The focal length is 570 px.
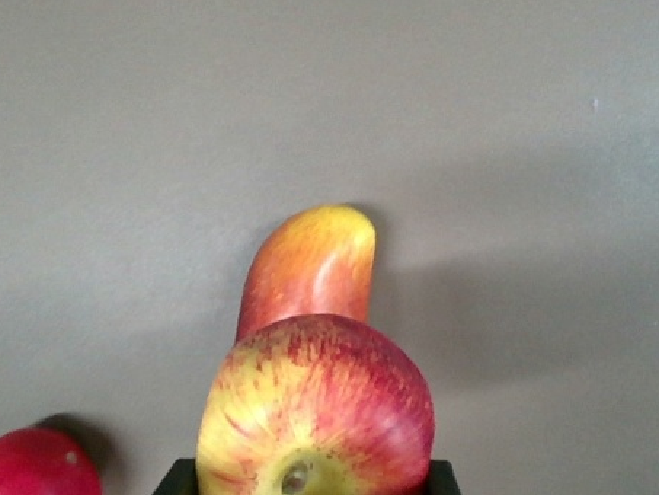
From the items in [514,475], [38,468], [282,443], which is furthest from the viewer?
[514,475]

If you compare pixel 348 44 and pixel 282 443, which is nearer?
pixel 282 443

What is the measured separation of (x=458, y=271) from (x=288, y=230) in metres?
0.099

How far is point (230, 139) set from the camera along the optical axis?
0.318m

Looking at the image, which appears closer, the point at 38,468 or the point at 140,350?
the point at 38,468

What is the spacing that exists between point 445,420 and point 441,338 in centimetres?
4.7

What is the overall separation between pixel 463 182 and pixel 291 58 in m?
0.114

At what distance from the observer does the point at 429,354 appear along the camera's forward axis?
0.313 metres

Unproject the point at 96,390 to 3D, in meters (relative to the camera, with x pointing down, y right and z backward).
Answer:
(0.085, -0.137, -0.330)

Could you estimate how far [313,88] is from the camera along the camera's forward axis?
0.313m

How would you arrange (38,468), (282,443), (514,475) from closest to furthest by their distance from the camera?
(282,443), (38,468), (514,475)

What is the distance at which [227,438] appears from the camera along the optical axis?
0.134m

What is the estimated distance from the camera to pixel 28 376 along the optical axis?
0.333 meters

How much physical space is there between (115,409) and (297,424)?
239 mm

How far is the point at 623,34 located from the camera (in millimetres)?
299

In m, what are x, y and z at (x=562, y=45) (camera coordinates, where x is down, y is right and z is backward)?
(-0.106, 0.123, -0.302)

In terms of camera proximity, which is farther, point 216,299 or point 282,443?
point 216,299

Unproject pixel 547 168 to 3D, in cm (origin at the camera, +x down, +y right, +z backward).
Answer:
(-4.3, 11.8, -30.4)

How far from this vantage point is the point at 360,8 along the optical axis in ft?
1.016

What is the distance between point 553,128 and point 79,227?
0.882ft

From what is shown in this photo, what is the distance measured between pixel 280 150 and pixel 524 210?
137 mm

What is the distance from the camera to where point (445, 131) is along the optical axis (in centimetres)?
30.8

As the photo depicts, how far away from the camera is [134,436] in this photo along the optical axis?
330 mm
